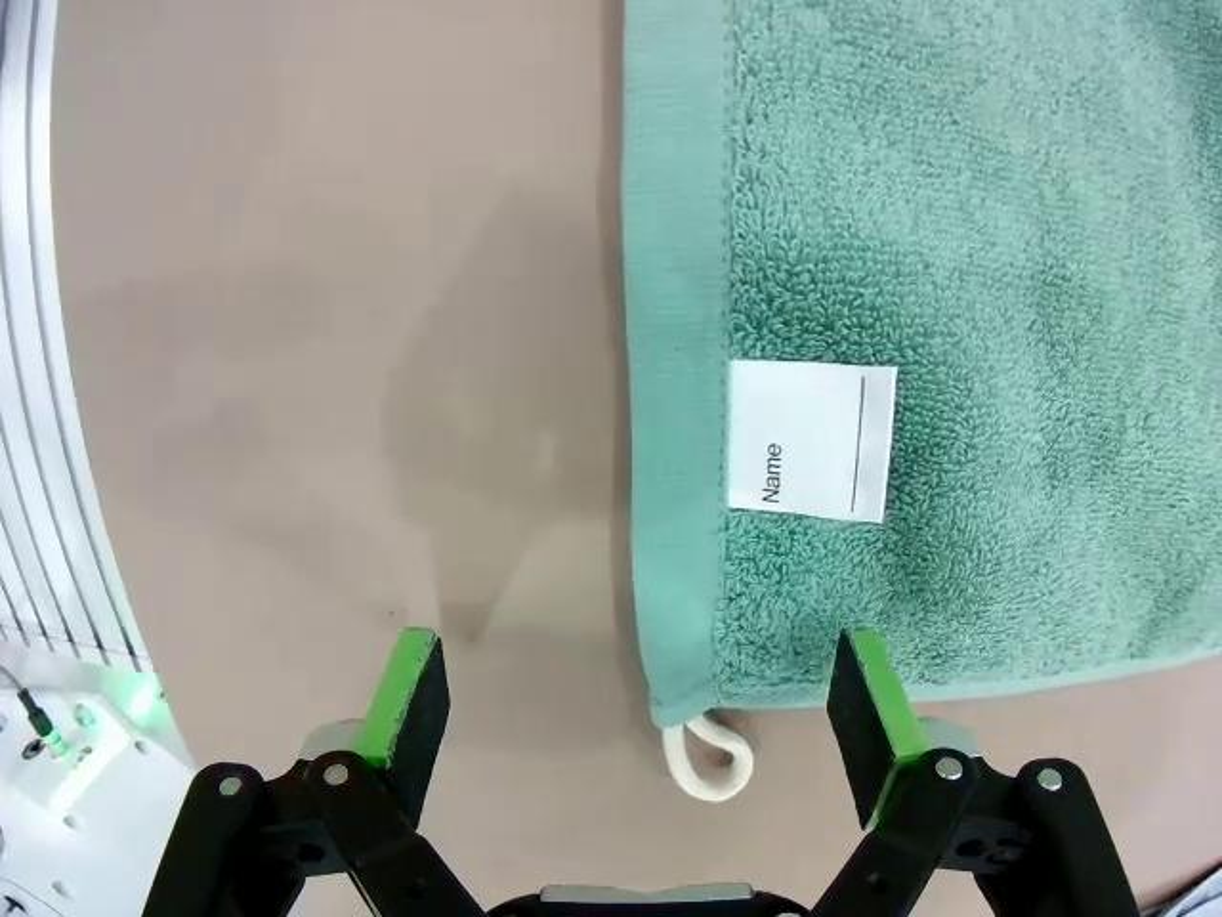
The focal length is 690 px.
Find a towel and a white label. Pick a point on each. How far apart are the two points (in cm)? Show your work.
Towel: pixel (955, 287), depth: about 12.0 cm
White label: pixel (814, 440), depth: about 13.2 cm
Gap across the image: about 4.0 cm
Depth gap = 13.2 - 12.0 = 1.2 cm
Total distance = sqrt(gap across the image^2 + depth gap^2) = sqrt(4.0^2 + 1.2^2) = 4.2 cm
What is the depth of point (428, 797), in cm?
18.0
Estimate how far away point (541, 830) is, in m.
0.184
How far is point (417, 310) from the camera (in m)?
0.126
